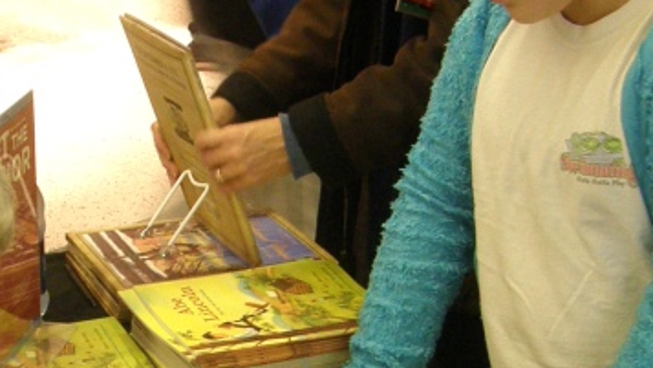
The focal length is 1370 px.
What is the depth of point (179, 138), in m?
1.995
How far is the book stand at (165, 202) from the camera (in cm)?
203.5
